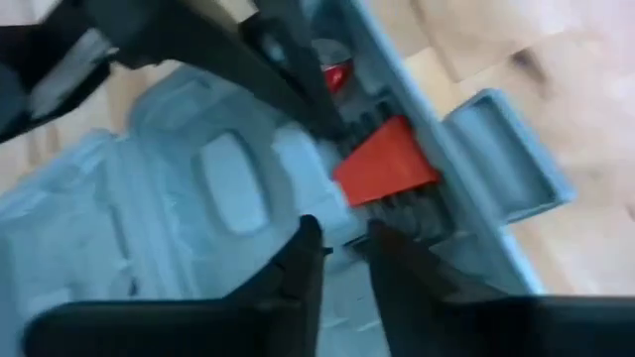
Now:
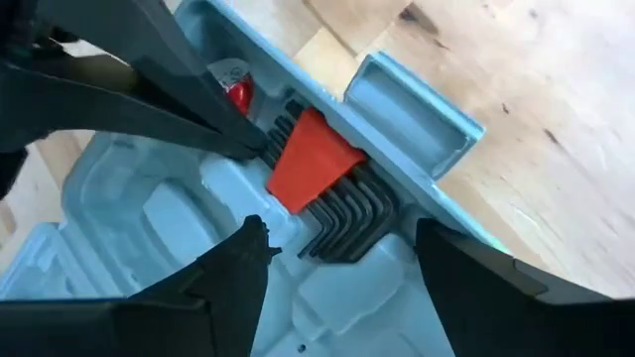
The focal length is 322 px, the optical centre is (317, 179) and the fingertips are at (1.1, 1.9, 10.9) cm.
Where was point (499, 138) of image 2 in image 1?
[580, 200]
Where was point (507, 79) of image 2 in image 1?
[605, 148]
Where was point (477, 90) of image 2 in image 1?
[571, 149]
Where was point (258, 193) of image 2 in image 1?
[325, 176]
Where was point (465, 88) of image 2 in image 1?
[559, 143]
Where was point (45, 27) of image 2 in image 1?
out of view
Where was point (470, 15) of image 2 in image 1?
[583, 76]
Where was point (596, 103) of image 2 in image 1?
out of view
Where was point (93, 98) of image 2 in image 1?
[220, 43]
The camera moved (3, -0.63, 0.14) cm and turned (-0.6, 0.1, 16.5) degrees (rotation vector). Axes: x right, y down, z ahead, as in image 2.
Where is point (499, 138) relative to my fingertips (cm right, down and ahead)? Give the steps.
Match in image 1: (580, 200)
Lens distortion: small
Without the rotation = (580, 200) rotated by (0.6, -0.1, -16.5) degrees = (574, 121)
Shift in x = 574 − 499 = 75 px
Pixels from centre = 574 − 317 = 257 px
Depth = (focal length × move right − pixels from centre × move ahead) / shift = (322 × 3 − 257 × 0.14) / 75 = (966 − 35.98) / 75 = 930.02 / 75 = 12.4 cm
Right of the camera = (x − centre x) × depth / focal length = (499 − 317) × 12.4 / 322 = 7.0 cm
Down from the camera = (y − centre y) × depth / focal length = (138 − 179) × 12.4 / 322 = -1.6 cm
From the fingertips = (right, down, depth) − fingertips = (7.0, -1.6, 12.4) − (1.1, 1.9, 10.9) = (5.9, -3.5, 1.5) cm
Between the fingers? no
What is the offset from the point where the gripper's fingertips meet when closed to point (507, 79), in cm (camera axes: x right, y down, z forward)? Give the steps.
Match in image 1: (605, 148)
Lens distortion: small
Without the rotation = (605, 148) rotated by (0.6, -0.1, -16.5) degrees = (584, 64)
Shift in x = 584 − 507 = 77 px
Pixels from centre = 584 − 317 = 267 px
Depth = (focal length × move right − pixels from centre × move ahead) / shift = (322 × 3 − 267 × 0.14) / 77 = (966 − 37.38) / 77 = 928.62 / 77 = 12.1 cm
Right of the camera = (x − centre x) × depth / focal length = (507 − 317) × 12.1 / 322 = 7.1 cm
Down from the camera = (y − centre y) × depth / focal length = (79 − 179) × 12.1 / 322 = -3.8 cm
From the fingertips = (right, down, depth) − fingertips = (7.1, -3.8, 12.1) − (1.1, 1.9, 10.9) = (6.0, -5.7, 1.2) cm
Between the fingers? no
